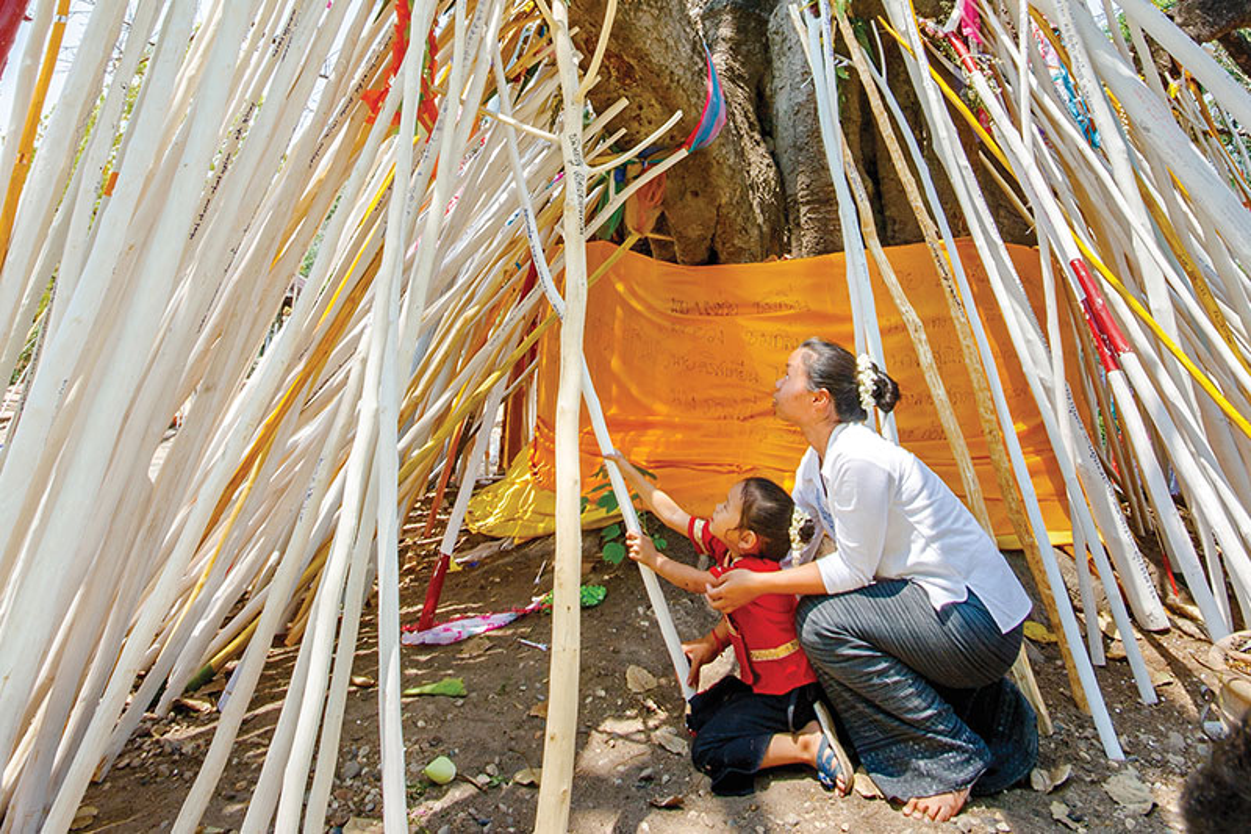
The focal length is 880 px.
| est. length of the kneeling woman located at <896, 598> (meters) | 1.1 |
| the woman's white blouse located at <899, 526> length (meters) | 0.6 |
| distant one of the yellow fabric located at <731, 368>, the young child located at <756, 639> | yellow fabric |
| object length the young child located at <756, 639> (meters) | 0.8 |
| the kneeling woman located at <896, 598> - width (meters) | 0.7 |
